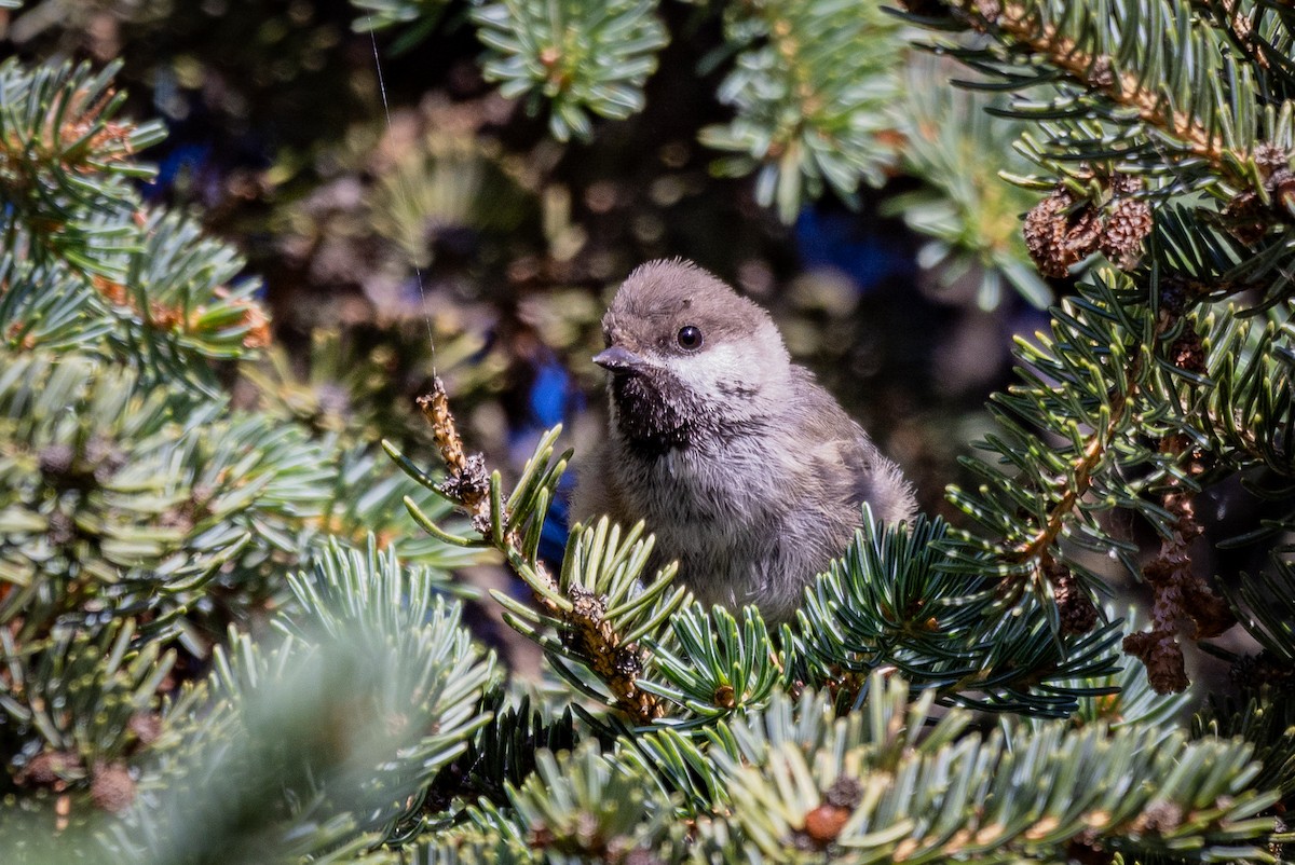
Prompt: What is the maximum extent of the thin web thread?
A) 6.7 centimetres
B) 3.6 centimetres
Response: A

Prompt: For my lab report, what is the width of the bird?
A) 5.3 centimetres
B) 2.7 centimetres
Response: A

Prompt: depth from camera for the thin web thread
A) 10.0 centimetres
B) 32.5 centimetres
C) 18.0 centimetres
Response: B

